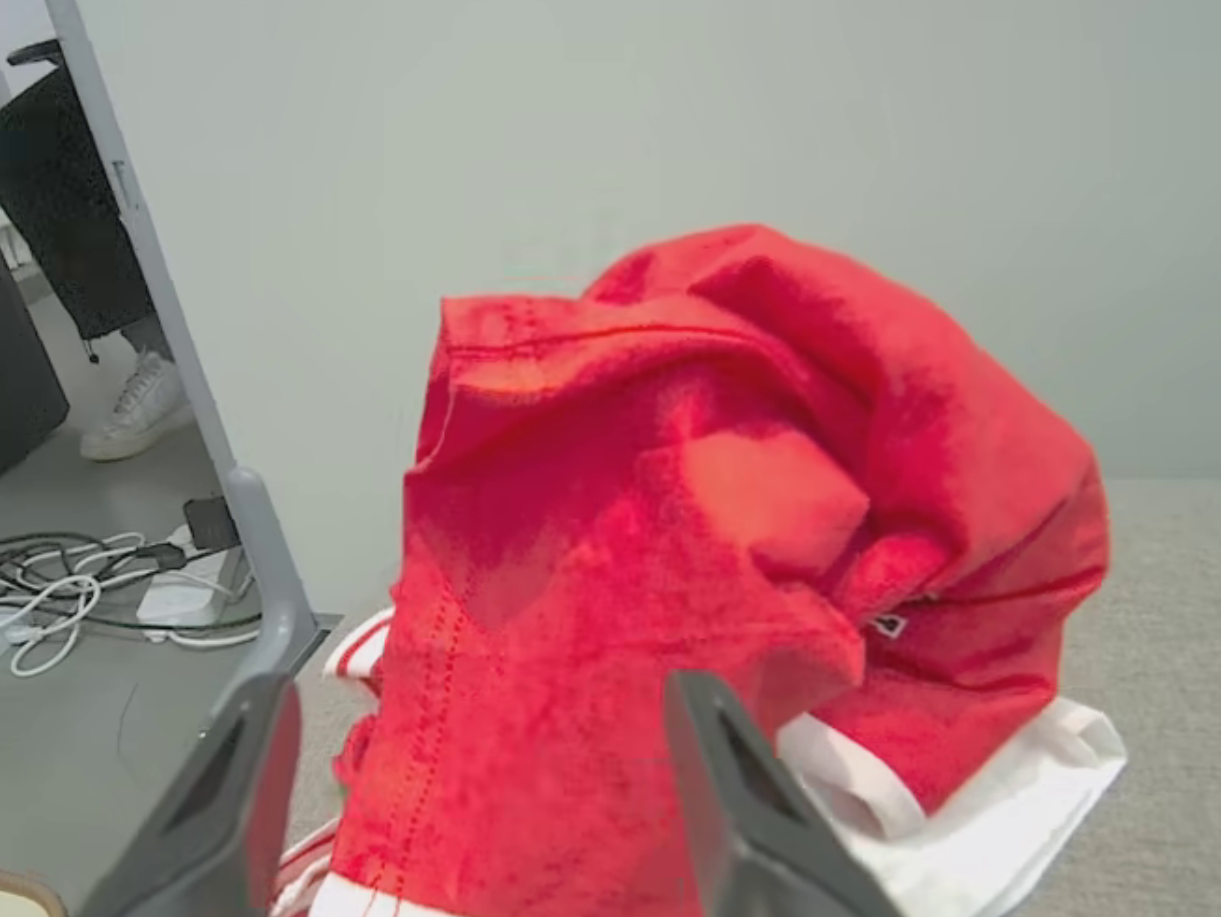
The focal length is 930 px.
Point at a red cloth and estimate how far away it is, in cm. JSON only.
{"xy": [740, 469], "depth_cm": 15.8}
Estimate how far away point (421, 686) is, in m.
0.192
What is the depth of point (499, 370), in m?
0.160
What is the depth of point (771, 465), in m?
0.161
